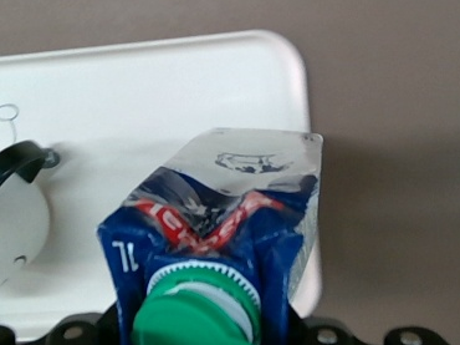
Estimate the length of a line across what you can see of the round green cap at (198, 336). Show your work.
Actual size ≈ 2.9 cm
Endpoints: (132, 336), (259, 336)
Size in pixels = 259 - 132 = 127 px
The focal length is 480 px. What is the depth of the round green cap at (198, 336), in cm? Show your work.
Distance = focal length × actual size / size in pixels = 480 × 2.9 / 127 = 11.0 cm
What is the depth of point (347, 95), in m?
0.350
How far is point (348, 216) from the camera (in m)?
0.359
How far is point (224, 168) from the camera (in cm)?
16.7
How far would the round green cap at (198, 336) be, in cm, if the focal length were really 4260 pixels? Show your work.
Distance = focal length × actual size / size in pixels = 4260 × 2.9 / 127 = 97.3 cm
